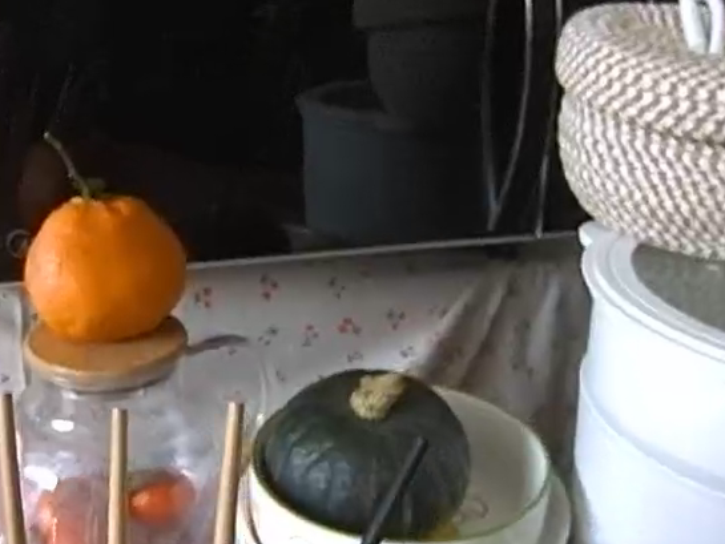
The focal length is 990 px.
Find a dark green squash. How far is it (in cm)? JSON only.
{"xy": [331, 450], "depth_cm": 46.4}
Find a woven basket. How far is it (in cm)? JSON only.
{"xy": [708, 131], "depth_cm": 43.1}
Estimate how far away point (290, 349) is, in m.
0.694
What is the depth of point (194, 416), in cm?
51.3
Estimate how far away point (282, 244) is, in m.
0.632
